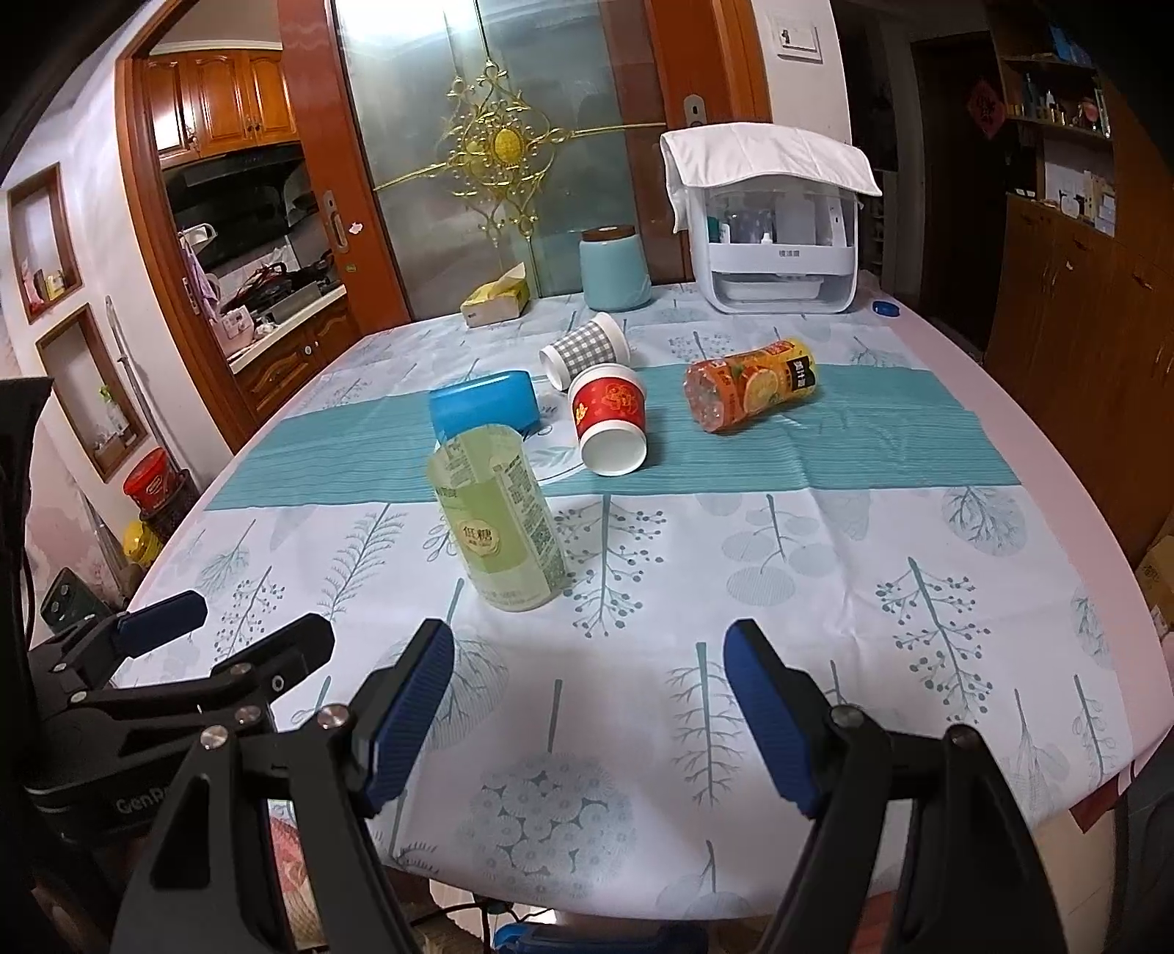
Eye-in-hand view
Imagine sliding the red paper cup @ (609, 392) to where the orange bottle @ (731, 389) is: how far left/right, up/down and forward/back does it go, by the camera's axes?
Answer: right: 4.1 in, up: 0.2 in, back: 0.0 in
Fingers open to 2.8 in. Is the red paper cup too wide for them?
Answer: nope
